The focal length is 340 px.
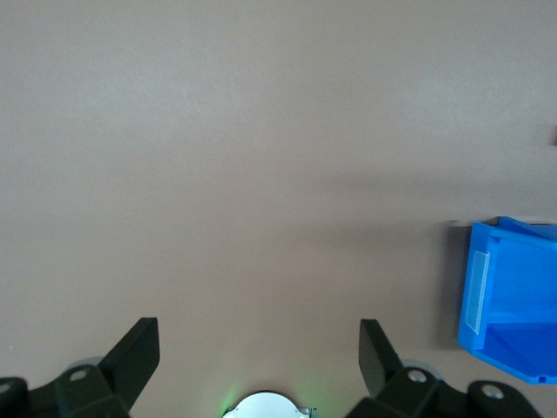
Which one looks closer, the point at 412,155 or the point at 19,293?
the point at 412,155

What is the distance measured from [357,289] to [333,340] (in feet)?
0.389

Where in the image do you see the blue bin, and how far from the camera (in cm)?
[510, 301], 65.8 cm

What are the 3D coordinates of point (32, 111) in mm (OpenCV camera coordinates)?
(-429, -170, 594)

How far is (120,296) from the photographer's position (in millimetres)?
663

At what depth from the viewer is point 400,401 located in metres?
0.091

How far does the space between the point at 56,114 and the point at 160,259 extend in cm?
31.1

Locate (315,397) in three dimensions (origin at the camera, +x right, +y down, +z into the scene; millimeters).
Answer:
(78, 395, 706)

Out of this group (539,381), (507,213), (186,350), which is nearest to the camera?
(539,381)

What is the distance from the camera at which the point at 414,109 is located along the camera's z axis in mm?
586

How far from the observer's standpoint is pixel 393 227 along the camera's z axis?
24.72 inches

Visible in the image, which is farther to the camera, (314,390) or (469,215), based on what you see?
(314,390)

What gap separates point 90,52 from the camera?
0.573 m

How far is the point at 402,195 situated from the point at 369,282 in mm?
177

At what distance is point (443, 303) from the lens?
2.159ft

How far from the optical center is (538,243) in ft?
1.679

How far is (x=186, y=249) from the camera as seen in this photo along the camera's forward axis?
0.642 metres

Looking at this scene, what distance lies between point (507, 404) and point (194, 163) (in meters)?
0.576
